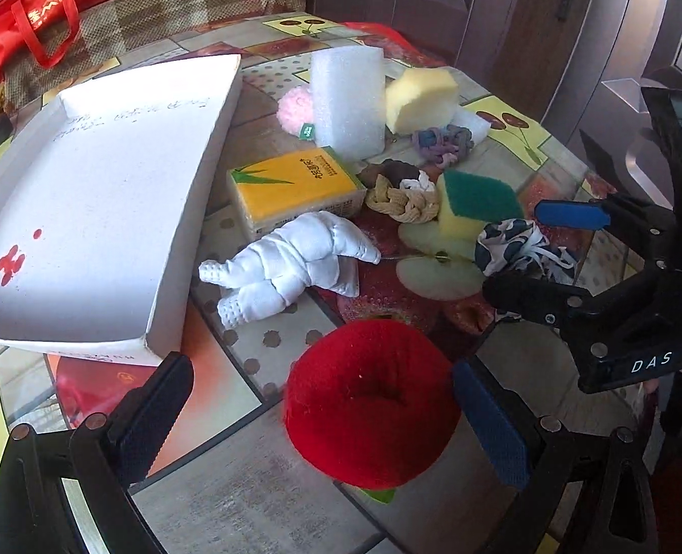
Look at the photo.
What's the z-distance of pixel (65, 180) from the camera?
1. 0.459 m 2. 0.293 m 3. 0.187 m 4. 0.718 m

3

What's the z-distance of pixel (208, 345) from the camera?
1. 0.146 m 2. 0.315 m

1

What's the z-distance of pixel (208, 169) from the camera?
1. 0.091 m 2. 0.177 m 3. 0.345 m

2

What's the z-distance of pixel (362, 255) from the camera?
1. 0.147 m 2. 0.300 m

1

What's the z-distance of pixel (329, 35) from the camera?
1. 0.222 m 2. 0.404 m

2

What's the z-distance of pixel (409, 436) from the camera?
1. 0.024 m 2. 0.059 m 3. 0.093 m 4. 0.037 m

3

